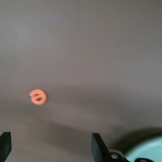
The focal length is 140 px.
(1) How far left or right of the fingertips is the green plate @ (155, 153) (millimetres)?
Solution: From here, 167mm right.
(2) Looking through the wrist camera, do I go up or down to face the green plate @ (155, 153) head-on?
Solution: Direction: down.
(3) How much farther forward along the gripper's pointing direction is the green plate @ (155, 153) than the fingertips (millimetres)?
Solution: Around 54mm to go.
